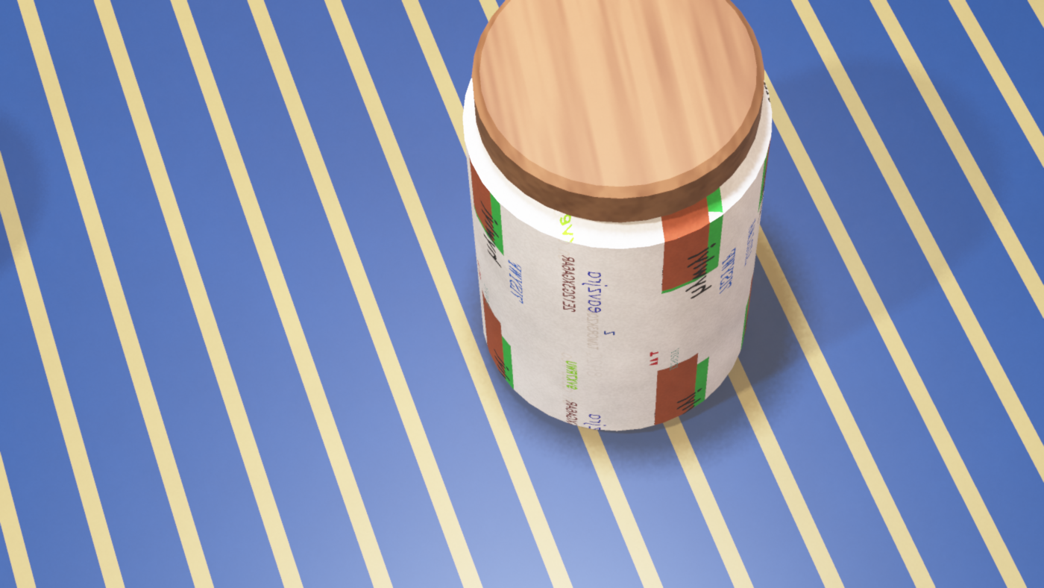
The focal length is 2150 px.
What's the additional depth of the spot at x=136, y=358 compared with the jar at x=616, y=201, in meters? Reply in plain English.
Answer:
The spot at x=136, y=358 is farther by 0.125 m.
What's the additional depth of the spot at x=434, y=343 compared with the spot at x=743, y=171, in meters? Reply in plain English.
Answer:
The spot at x=434, y=343 is farther by 0.105 m.
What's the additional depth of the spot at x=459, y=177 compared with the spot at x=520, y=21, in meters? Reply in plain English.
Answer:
The spot at x=459, y=177 is farther by 0.130 m.
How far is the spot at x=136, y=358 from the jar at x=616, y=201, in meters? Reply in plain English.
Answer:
That's roughly 0.188 m.
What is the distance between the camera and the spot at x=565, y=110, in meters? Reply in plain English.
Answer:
It's about 0.515 m away.
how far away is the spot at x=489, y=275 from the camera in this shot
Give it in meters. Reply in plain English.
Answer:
It's about 0.571 m away.
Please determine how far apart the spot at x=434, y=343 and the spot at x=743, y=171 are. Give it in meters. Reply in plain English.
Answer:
About 0.139 m.
